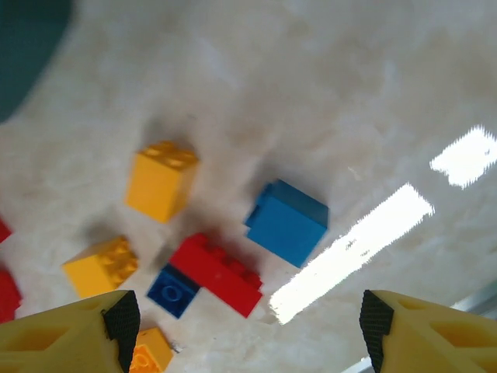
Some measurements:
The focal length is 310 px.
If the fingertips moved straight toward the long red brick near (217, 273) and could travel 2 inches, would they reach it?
No.
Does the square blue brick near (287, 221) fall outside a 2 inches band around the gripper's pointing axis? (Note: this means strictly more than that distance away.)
No.
